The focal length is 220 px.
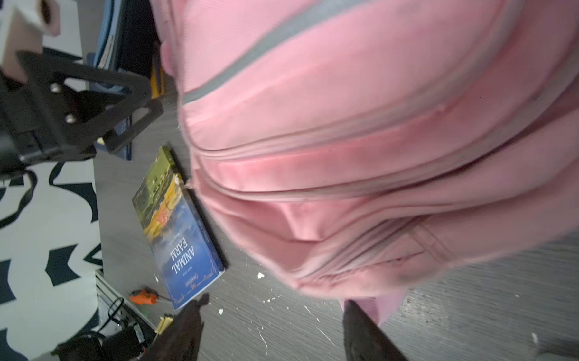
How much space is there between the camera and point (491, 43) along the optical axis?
9.8cm

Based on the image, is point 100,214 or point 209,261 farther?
point 100,214

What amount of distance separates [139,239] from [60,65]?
0.38 meters

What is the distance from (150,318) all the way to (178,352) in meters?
0.51

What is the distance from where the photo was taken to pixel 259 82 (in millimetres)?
139

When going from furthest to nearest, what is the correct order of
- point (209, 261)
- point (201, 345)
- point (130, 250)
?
point (130, 250) → point (201, 345) → point (209, 261)

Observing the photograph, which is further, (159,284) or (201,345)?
(159,284)

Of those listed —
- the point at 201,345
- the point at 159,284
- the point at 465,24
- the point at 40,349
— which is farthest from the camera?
the point at 40,349

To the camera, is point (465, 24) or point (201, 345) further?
point (201, 345)

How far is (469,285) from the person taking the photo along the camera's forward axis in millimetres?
156

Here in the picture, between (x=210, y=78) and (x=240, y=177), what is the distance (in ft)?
0.23

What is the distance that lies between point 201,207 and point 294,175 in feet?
0.73

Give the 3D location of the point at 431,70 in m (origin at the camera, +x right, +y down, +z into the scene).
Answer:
(0.063, -0.046, 0.103)

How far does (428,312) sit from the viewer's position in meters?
0.17

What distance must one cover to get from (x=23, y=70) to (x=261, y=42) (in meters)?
0.18

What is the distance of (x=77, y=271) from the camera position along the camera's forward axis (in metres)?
0.58

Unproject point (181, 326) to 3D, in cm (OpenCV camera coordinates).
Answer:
(-3.8, 4.8, 7.2)

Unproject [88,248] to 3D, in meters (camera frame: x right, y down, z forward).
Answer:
(-0.596, 0.189, 0.594)

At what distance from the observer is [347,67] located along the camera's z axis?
0.11 metres

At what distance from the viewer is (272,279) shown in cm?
25.3

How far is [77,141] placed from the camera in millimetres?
156

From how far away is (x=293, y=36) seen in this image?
0.12m
